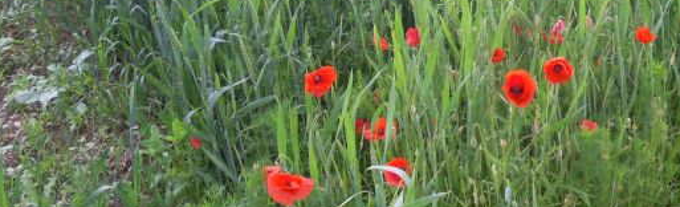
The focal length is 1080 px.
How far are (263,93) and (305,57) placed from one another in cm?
18

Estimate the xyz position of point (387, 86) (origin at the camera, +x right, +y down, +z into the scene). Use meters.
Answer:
(0.11, -0.04, 2.36)

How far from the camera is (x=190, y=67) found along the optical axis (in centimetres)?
253

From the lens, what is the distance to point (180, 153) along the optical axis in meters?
2.55

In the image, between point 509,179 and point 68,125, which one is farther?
point 68,125

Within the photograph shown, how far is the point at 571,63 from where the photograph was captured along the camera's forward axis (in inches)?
86.6

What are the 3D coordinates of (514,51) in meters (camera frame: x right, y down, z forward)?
(0.38, -0.11, 2.33)

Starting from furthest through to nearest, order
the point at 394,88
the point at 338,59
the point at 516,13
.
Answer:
the point at 338,59 > the point at 516,13 > the point at 394,88

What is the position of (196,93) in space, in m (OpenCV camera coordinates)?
(-0.35, -0.02, 2.71)

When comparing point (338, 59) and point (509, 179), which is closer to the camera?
point (509, 179)

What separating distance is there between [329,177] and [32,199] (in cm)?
87

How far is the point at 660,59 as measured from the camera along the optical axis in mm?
2460

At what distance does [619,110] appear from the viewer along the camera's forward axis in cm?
222

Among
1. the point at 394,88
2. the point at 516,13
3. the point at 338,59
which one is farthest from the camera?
the point at 338,59

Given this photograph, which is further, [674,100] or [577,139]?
[674,100]

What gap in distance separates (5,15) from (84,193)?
1.19 metres

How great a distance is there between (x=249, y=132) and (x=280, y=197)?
87 centimetres

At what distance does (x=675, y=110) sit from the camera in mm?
2478

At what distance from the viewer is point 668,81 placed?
97.9 inches

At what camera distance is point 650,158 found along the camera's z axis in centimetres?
209

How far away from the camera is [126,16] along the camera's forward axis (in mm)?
3087

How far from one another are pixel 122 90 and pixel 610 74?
1367 mm

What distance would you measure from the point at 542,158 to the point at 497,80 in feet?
1.05
